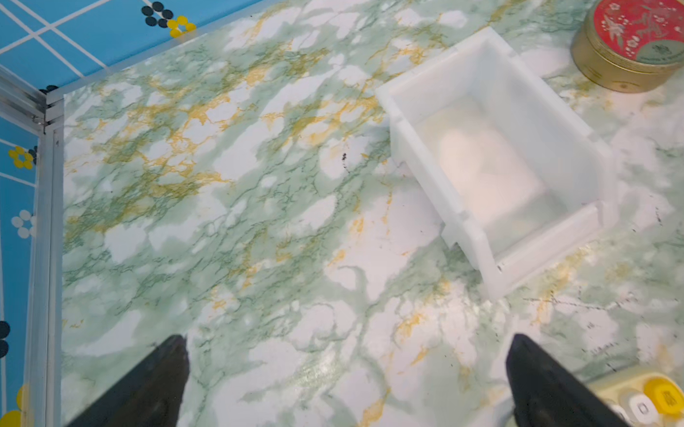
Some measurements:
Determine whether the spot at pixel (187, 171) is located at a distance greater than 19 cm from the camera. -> yes
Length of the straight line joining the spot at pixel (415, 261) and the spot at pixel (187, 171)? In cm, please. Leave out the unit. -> 26.6
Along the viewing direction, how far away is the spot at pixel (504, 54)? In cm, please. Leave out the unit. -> 26.5
